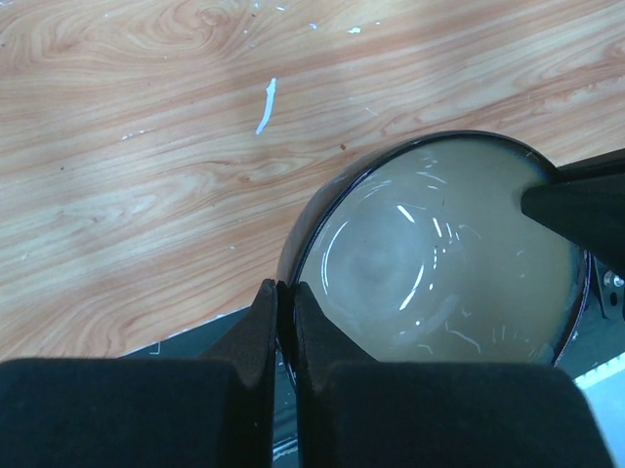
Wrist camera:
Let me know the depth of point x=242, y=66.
Roughly 240 millimeters

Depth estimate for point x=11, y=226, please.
Roughly 217 millimeters

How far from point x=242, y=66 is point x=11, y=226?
Roughly 155 millimeters

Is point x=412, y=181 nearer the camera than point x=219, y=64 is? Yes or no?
Yes

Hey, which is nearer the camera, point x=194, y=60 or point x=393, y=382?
Point x=393, y=382

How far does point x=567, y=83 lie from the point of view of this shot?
Roughly 301 millimeters

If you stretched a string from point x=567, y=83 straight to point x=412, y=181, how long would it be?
Roughly 204 millimeters

